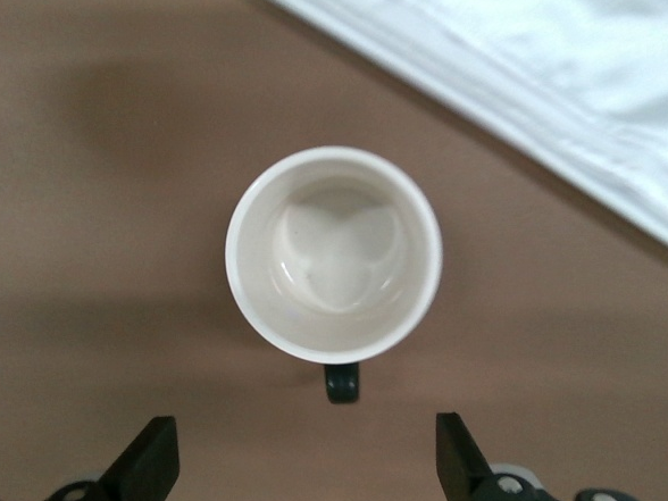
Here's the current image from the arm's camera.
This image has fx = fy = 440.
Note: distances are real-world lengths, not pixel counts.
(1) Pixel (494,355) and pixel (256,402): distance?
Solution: around 15.7 cm
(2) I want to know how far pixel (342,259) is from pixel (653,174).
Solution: around 19.6 cm
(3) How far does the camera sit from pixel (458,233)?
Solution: around 27.4 cm
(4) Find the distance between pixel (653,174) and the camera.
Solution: around 26.3 cm
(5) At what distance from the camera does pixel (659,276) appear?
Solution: around 26.7 cm
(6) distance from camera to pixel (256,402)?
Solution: around 28.5 cm
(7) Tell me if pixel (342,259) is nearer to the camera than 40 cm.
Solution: yes
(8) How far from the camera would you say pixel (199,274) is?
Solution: around 28.5 cm
